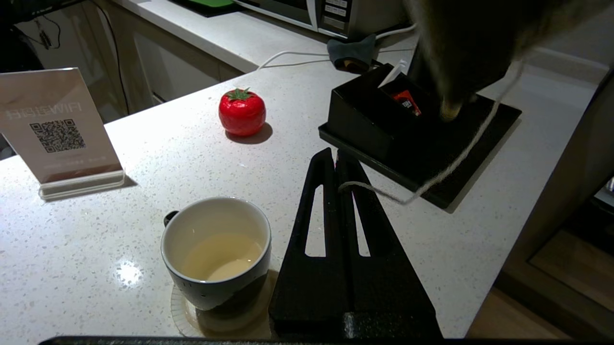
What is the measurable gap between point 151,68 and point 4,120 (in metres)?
1.004

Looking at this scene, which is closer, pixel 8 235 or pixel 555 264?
pixel 8 235

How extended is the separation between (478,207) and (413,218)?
0.102m

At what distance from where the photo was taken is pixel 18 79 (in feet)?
1.067

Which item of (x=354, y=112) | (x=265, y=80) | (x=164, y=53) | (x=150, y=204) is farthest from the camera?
(x=164, y=53)

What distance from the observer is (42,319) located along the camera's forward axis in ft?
0.977

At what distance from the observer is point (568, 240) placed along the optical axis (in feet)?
4.521

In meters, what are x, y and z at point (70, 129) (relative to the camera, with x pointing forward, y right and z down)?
(0.376, -0.291, -0.059)

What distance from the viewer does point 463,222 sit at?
42.2cm

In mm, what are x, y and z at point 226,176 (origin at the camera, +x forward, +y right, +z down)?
(457, -120, -2)

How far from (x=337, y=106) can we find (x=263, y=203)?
0.613 ft

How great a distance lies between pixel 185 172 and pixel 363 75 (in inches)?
12.73

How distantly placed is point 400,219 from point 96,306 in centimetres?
36.3

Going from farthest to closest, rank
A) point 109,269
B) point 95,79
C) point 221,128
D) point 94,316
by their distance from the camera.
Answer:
point 95,79
point 221,128
point 109,269
point 94,316

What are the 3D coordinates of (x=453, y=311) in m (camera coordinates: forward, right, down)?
(0.334, 0.156, 0.144)

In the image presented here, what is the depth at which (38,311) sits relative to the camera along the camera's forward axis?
303mm

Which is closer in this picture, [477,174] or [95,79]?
[477,174]

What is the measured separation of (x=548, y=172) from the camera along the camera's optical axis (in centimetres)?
50.5

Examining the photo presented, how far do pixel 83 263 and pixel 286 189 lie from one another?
255mm

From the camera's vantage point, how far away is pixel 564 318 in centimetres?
110.5

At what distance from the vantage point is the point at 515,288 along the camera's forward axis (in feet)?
3.868

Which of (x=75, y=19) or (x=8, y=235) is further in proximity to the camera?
(x=75, y=19)

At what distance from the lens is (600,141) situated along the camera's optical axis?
2.707 feet
